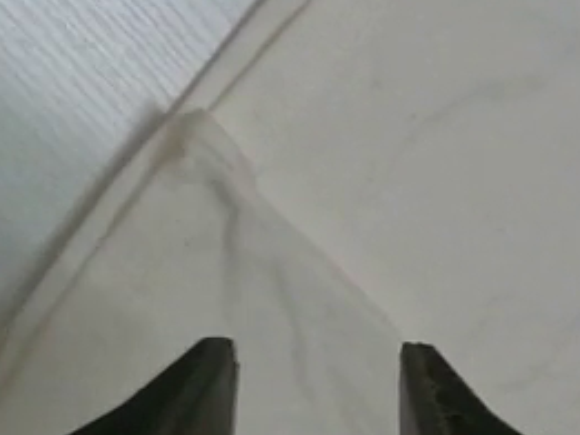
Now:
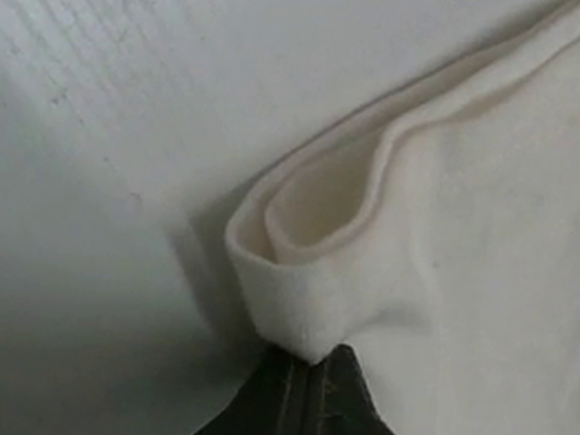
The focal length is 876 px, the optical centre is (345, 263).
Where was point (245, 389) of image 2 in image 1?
on the gripper
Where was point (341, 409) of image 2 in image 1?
on the gripper
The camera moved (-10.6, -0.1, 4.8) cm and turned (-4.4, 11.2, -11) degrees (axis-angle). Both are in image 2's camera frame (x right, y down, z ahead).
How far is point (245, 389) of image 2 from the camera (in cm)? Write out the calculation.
In image 1: it moves with the camera, so can't triangulate
Depth by eye ≈ 11.6 cm
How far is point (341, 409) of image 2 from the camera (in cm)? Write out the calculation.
In image 1: it moves with the camera, so can't triangulate
Depth by eye ≈ 10.7 cm
